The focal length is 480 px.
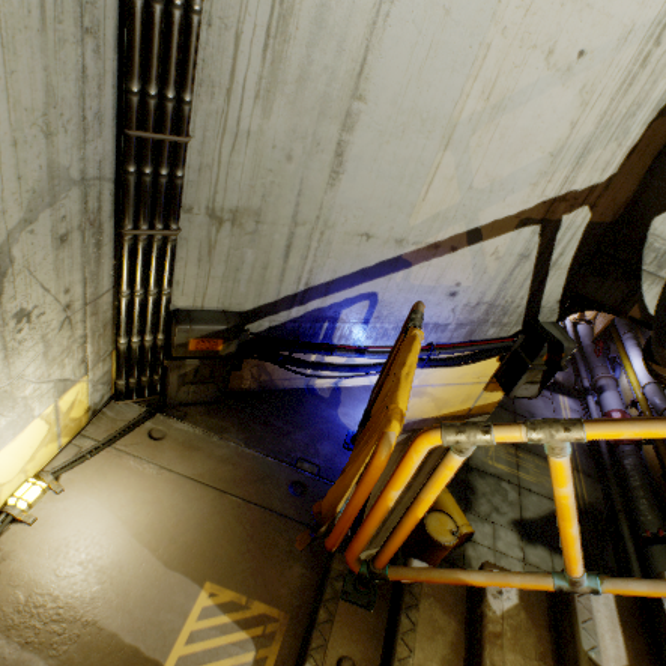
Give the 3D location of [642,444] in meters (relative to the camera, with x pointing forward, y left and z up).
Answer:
(15.03, -10.20, -3.66)

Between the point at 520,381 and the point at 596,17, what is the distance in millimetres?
3194

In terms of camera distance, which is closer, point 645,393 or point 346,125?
point 346,125

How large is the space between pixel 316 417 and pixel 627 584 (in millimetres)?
2533

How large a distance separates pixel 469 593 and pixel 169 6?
338 centimetres

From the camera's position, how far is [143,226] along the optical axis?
286 centimetres

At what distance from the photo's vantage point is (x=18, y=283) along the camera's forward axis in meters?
2.31

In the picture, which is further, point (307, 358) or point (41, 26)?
point (307, 358)

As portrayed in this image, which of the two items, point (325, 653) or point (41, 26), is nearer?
point (41, 26)

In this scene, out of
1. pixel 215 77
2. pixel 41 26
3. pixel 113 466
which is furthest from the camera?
pixel 113 466

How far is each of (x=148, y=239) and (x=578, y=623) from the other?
3.11 m

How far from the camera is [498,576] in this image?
241 cm

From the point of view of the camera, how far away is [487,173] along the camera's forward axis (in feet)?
11.4

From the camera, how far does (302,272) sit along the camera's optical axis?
3.55 m

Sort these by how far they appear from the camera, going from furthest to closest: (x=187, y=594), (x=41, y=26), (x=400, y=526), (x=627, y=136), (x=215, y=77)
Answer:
(x=627, y=136), (x=187, y=594), (x=215, y=77), (x=400, y=526), (x=41, y=26)

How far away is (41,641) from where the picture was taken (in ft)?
8.02

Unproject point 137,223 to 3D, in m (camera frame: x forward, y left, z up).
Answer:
(2.85, 1.10, 0.62)

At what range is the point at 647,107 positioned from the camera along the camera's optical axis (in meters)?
3.54

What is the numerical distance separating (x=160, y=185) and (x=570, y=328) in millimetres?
20729

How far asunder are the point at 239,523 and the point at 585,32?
3.87 meters

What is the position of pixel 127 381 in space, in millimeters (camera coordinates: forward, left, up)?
(3610, 1489, -358)

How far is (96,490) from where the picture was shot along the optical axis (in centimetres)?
312

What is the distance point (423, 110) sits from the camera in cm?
302
